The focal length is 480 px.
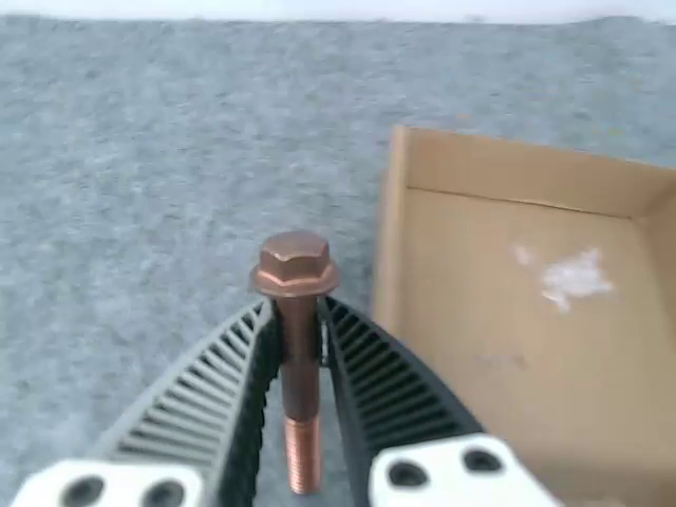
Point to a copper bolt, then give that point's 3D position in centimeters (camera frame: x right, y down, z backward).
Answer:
(298, 360), at (-0.9, 2.5, -11.3)

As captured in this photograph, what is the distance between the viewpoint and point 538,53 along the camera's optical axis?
0.337m

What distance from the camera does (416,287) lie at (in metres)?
0.219

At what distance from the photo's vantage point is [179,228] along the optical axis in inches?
8.99

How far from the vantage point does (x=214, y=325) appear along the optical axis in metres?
0.204

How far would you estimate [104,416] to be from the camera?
0.180 meters

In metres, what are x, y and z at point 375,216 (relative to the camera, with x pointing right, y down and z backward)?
(0.020, -0.021, -0.244)

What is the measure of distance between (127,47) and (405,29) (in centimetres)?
18.4

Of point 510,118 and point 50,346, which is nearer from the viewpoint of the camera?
point 50,346

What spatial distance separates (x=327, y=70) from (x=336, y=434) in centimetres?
22.1

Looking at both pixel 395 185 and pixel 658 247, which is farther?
pixel 658 247

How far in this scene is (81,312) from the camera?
0.202 m

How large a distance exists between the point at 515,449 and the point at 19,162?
0.266 metres

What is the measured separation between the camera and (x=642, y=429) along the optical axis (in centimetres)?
19.7

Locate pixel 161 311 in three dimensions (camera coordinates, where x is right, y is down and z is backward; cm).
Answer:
(-7.5, 2.4, -20.5)

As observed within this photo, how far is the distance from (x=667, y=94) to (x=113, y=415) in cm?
38.3

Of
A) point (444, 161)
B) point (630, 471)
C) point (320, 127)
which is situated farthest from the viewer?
point (320, 127)

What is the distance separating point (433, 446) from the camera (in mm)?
72
